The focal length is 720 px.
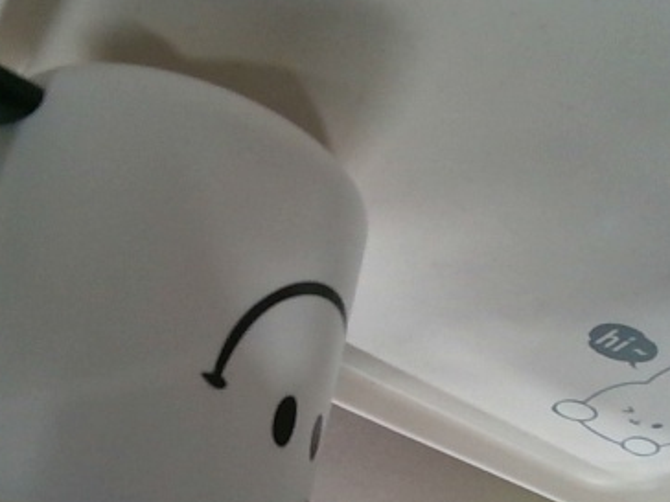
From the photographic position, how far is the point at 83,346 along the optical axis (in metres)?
0.108

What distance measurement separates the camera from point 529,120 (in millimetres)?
167

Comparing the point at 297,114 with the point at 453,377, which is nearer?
the point at 297,114

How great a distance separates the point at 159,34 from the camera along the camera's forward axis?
0.157m

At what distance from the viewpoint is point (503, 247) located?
7.86 inches

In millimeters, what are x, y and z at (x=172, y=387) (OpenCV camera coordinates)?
(-26, 22, 112)

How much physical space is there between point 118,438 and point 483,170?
112mm

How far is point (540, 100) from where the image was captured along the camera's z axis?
0.535 feet

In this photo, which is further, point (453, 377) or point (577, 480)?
point (577, 480)

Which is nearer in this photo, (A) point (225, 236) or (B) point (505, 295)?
(A) point (225, 236)

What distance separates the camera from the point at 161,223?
117mm

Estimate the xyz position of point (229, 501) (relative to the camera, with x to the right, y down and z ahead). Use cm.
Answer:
(-1.7, 4.1, 11.4)

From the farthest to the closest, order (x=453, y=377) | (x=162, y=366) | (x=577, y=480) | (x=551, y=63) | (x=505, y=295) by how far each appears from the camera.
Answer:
(x=577, y=480) → (x=453, y=377) → (x=505, y=295) → (x=551, y=63) → (x=162, y=366)

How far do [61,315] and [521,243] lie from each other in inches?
5.11

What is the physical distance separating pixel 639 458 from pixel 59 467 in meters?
0.251

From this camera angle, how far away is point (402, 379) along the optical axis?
0.838 ft

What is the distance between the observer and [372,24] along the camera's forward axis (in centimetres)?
15.2

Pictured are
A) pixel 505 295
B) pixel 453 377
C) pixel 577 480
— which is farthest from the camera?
pixel 577 480

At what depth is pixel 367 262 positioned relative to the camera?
0.208m

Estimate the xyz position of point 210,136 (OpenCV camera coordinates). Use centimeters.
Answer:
(-2.2, -2.0, 12.5)

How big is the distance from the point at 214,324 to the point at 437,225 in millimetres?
93
